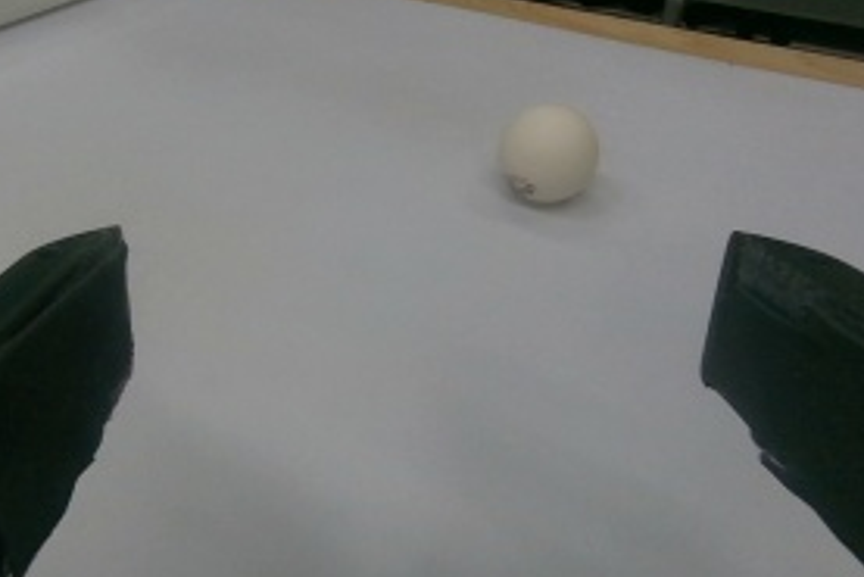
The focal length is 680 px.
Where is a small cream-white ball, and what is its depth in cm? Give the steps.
Pixel: (550, 141)
Edge pixels: (500, 154), (597, 154)
Apparent span = 597 − 500 = 97 px
Physical span ≈ 3.7 cm
Depth = focal length × physical span / apparent span = 680 × 3.7 / 97 = 25.9 cm
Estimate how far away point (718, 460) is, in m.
0.187
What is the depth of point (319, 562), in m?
0.167
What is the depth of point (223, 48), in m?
0.430
